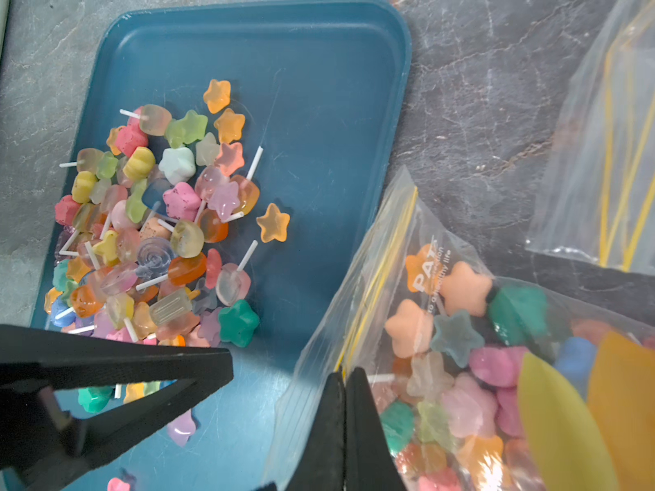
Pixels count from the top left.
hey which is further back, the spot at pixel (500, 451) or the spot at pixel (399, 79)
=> the spot at pixel (399, 79)
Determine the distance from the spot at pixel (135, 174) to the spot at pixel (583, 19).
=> 0.265 meters
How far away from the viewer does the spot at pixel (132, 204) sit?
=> 0.192 meters
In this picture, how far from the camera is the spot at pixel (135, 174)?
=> 0.194 meters
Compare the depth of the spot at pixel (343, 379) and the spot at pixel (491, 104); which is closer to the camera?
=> the spot at pixel (343, 379)
